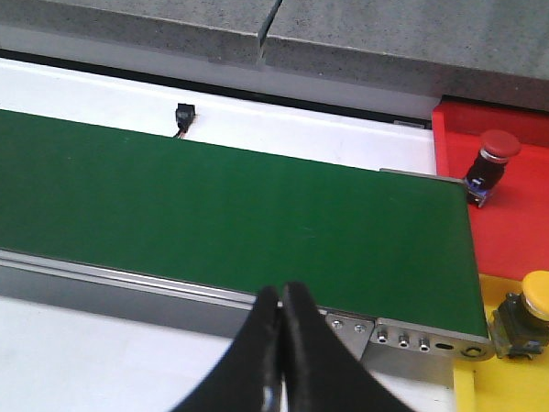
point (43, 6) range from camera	54.7 cm
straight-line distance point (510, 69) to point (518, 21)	13.2 cm
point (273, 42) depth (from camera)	51.6 cm
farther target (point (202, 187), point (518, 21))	Point (518, 21)
